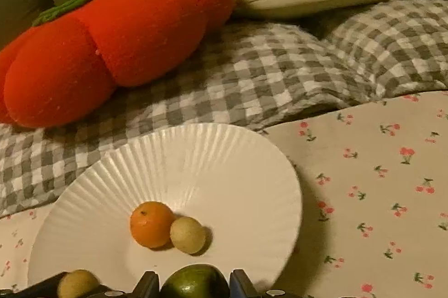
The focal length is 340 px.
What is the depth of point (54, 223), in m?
0.280
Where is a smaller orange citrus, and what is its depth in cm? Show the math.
Location: (150, 222)
Edge pixels: (145, 246), (156, 201)
Apparent size = √((156 - 145)² + (246 - 201)²) = 46 px
Actual size ≈ 3.5 cm
Distance = focal length · actual size / apparent size = 340 · 3.5 / 46 = 25.9 cm
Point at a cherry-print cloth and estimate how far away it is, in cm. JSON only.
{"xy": [426, 220], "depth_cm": 19.7}
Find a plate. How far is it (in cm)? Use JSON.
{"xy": [226, 177], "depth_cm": 26.8}
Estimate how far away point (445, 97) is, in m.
0.246
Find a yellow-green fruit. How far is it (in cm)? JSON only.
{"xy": [79, 281], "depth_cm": 18.8}
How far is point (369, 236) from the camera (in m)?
0.210
